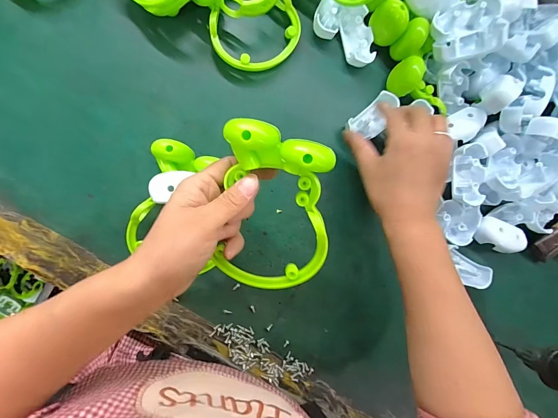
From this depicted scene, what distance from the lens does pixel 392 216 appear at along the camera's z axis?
29.3 cm

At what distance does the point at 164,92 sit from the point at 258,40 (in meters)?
0.126

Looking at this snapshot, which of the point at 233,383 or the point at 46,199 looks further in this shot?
the point at 46,199

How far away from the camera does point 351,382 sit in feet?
1.216

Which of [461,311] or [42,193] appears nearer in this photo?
[461,311]

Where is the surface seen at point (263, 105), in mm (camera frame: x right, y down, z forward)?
(-17, -118, 359)

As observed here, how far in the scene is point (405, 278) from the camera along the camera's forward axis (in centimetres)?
28.6

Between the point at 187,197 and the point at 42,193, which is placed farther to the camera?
the point at 42,193

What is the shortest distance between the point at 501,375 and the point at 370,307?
5.42 inches

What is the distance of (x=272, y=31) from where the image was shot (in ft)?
1.199

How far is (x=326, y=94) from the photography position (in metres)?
0.369

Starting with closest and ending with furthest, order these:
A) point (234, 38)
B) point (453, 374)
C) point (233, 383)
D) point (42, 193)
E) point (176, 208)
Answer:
1. point (176, 208)
2. point (453, 374)
3. point (233, 383)
4. point (42, 193)
5. point (234, 38)

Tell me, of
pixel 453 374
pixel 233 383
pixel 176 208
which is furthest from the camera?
pixel 233 383

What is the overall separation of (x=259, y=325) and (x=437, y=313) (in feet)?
0.604

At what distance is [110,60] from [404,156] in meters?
0.317

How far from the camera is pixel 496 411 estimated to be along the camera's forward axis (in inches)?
9.28

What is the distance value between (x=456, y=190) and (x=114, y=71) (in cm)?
40.1

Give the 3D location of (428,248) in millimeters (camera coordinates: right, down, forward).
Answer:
(132, 34, 277)

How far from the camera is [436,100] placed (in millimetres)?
357

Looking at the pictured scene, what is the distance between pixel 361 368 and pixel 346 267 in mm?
122

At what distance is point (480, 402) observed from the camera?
0.781 ft

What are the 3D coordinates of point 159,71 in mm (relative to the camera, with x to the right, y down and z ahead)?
(-131, -151, 345)

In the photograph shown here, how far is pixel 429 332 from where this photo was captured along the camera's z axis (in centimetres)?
26.8
